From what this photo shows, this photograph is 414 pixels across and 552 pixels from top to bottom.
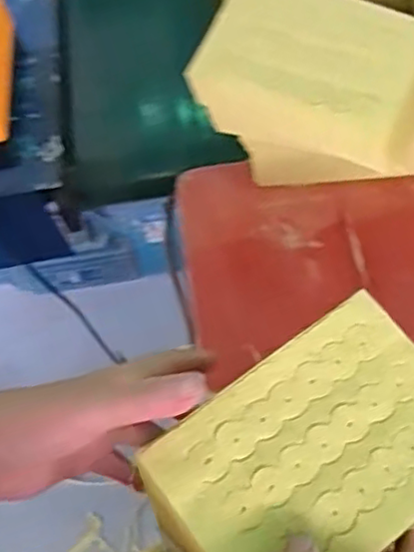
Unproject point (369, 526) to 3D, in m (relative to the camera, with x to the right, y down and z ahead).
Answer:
(0.083, 0.128, 0.315)

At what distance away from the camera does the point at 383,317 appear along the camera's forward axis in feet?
1.21

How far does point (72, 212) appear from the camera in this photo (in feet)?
2.02

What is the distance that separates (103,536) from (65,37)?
38.20 inches

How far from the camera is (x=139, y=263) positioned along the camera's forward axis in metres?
1.25

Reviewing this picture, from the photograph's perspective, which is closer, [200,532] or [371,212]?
[200,532]

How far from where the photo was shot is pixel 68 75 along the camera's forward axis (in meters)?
0.65

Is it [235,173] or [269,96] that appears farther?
[235,173]

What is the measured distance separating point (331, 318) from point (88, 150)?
360 millimetres

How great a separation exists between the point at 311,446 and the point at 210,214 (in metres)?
0.28

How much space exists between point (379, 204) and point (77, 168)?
0.28 metres

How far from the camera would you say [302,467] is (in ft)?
1.09

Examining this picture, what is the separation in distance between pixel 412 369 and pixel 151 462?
5.98 inches

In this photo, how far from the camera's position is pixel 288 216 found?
564 millimetres

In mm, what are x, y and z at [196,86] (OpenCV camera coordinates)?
(-7, -142, 509)

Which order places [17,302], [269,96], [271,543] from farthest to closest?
1. [17,302]
2. [269,96]
3. [271,543]

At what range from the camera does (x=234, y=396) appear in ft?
1.15

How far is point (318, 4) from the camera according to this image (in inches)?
20.80

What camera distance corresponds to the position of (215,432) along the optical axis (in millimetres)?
343

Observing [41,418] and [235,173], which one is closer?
[41,418]

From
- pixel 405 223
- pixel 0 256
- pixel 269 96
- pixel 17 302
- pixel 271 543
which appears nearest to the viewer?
pixel 271 543

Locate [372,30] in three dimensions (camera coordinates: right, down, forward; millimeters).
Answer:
(130, -190, 512)

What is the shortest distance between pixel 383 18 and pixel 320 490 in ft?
1.24
